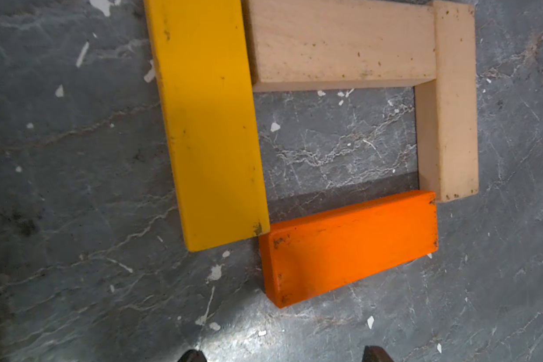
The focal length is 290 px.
**How far away does the yellow block near (x=203, y=104) sit from the point where this was shot (inches)?**
3.7

**Teleop here, how wide is the orange block near (x=348, y=247) so I can set the jaws (inches)?**
1.2

